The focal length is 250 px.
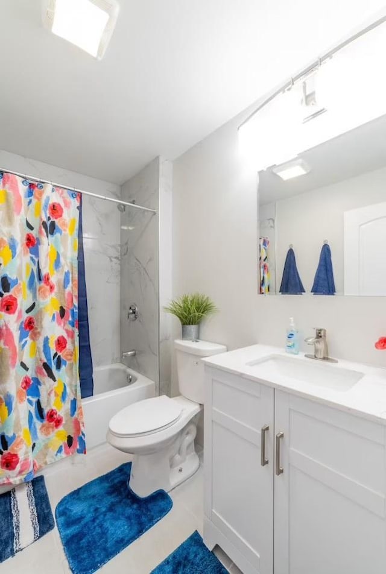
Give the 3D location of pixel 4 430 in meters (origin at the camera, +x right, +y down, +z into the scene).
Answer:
(-1.09, 0.83, 1.45)

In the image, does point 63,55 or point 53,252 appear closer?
point 63,55

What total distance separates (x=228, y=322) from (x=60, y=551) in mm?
1373

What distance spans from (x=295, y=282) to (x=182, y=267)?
975 mm

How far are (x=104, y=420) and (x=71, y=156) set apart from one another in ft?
7.02

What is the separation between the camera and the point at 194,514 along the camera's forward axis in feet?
4.37

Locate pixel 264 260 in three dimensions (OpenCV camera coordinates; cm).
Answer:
(41, -15, 143)

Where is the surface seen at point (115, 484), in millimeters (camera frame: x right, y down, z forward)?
(-473, 1206, 1527)

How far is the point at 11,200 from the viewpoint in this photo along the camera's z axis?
58.8 inches

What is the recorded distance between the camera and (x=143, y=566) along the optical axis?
107cm

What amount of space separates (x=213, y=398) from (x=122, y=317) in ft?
5.73

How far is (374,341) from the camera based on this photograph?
1039mm

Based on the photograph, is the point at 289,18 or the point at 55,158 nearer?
the point at 289,18

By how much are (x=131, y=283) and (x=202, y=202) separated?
3.59ft

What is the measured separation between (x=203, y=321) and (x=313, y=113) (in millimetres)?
1326

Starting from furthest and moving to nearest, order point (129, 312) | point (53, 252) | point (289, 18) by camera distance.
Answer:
point (129, 312) > point (53, 252) > point (289, 18)

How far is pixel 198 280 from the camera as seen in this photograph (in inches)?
73.9

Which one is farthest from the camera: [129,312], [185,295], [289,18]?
[129,312]

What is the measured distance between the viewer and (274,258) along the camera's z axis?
1387 millimetres

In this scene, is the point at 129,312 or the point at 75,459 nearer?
the point at 75,459

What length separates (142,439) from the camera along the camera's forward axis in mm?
1303

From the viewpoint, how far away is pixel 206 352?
155cm

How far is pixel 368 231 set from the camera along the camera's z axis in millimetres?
1050
